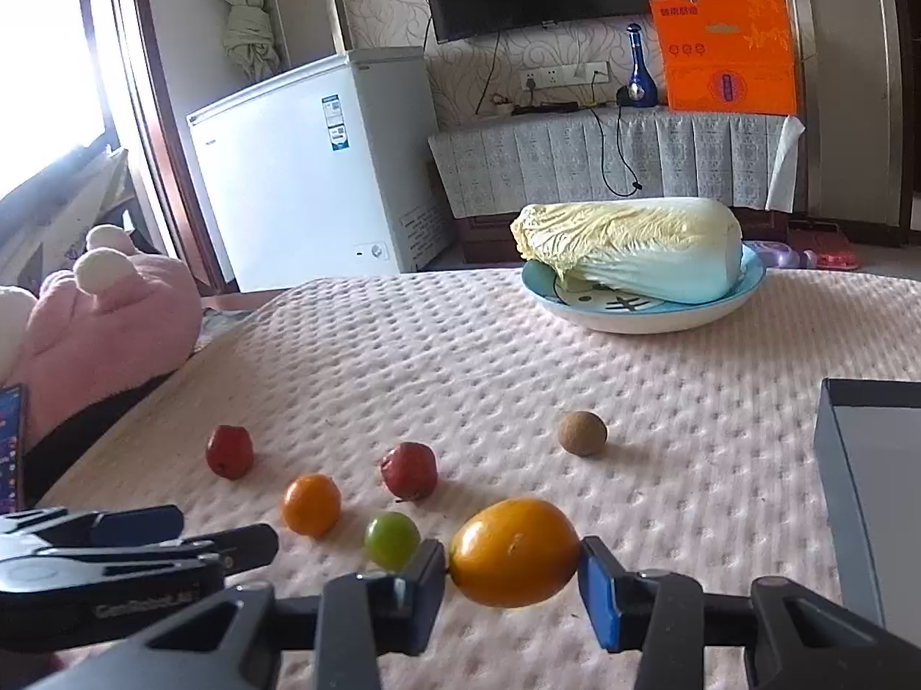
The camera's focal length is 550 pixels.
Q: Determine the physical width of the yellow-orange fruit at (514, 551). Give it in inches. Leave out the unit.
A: 1.3
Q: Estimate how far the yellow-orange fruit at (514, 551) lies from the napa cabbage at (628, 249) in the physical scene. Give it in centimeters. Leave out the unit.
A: 32.3
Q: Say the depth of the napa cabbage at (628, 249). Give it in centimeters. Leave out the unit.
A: 39.4
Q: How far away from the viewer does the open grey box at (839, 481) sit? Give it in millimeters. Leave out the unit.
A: 202
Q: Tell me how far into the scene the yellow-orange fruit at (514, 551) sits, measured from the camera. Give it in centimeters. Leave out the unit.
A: 12.8
